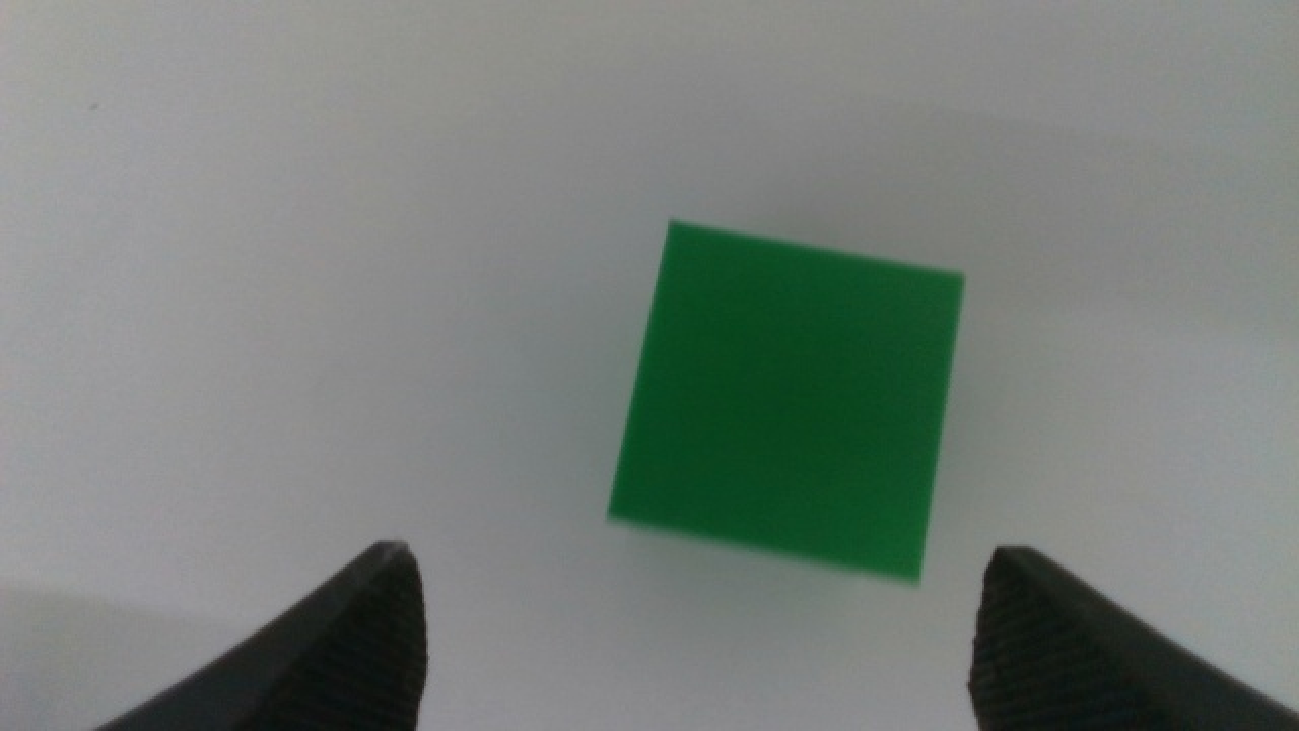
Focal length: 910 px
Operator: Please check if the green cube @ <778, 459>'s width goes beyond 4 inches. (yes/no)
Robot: no
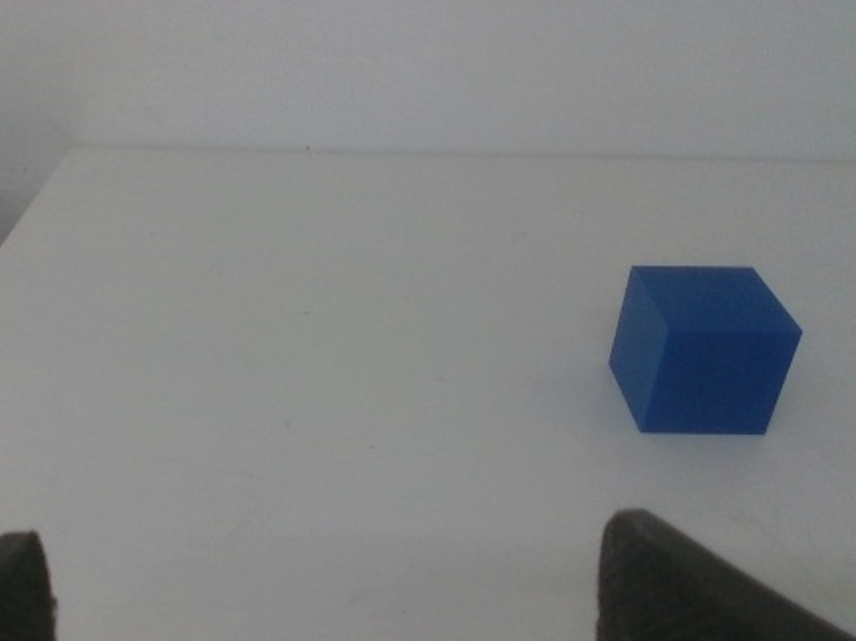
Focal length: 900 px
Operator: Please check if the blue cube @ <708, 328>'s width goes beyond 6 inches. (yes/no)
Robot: no
